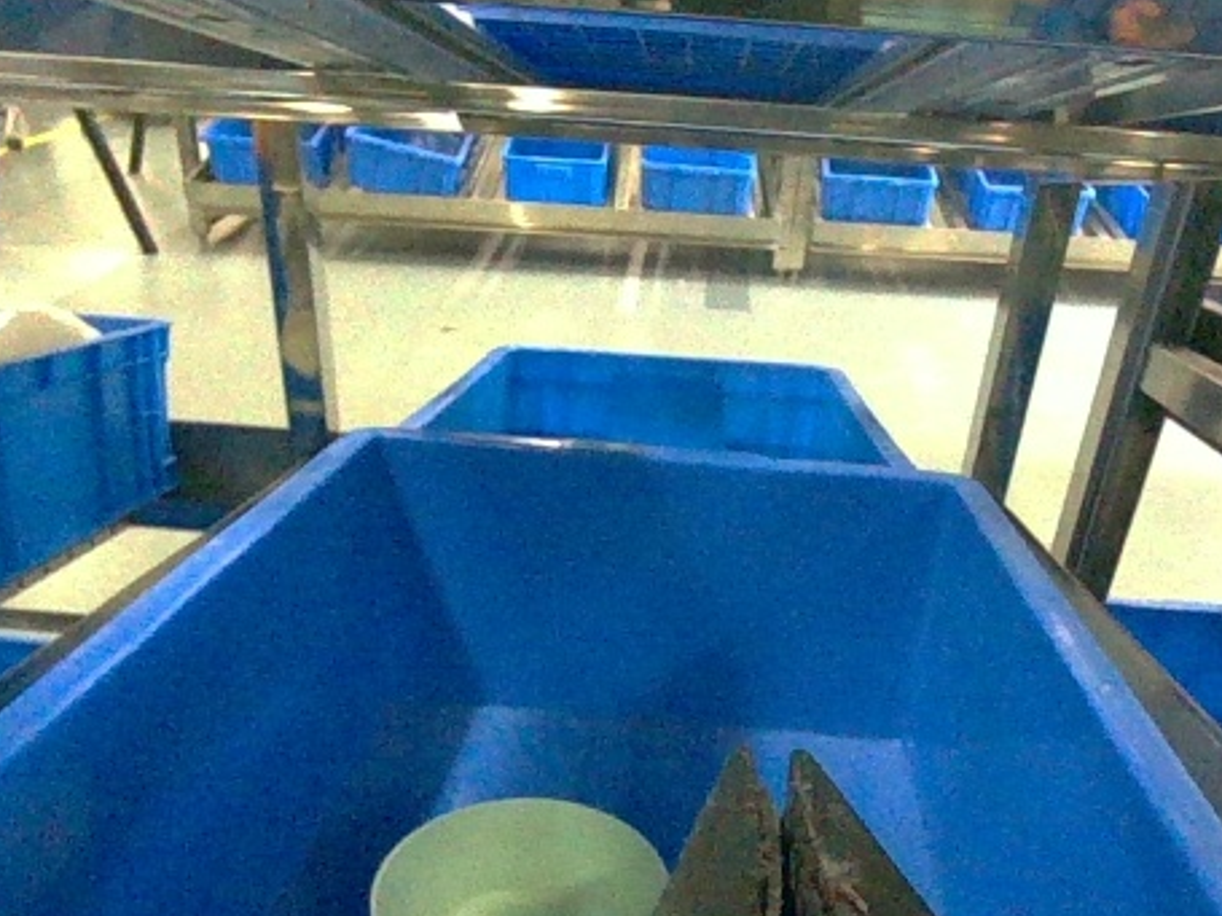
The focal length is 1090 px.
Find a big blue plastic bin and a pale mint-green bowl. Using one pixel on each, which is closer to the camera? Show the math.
Big blue plastic bin: at (785, 412), depth ~ 100.2 cm
Pale mint-green bowl: at (508, 909), depth ~ 49.2 cm
Comparison: 49.2 < 100.2
Closer: pale mint-green bowl
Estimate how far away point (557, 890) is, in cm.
50.0
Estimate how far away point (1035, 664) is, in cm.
42.9
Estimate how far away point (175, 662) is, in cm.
38.7
